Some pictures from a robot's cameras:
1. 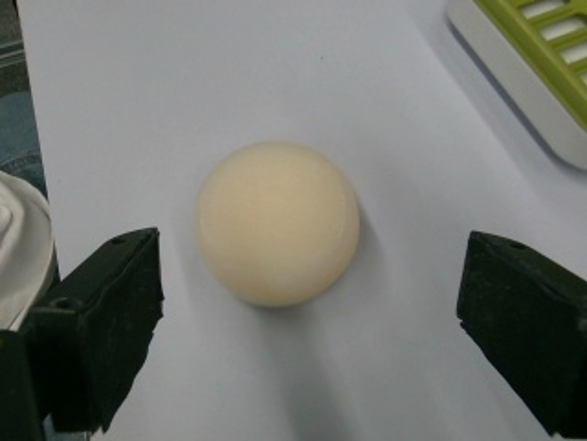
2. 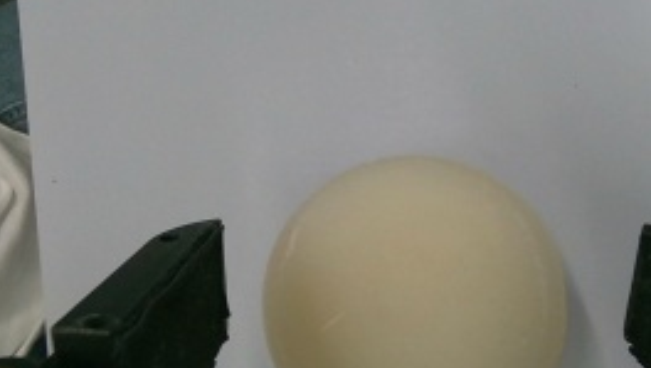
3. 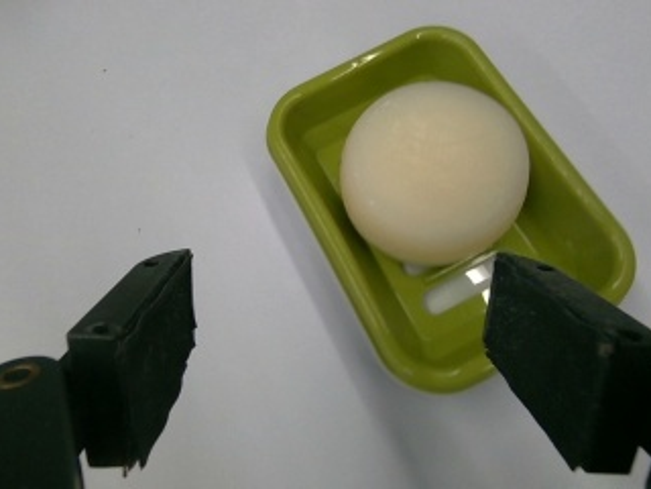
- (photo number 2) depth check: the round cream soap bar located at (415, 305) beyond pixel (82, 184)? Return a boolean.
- False
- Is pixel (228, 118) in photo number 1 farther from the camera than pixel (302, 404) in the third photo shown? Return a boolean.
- True
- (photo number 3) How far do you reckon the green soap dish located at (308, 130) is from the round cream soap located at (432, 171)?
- Around 6.3 centimeters
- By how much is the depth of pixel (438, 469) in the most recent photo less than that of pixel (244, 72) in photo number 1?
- 5.1 centimeters
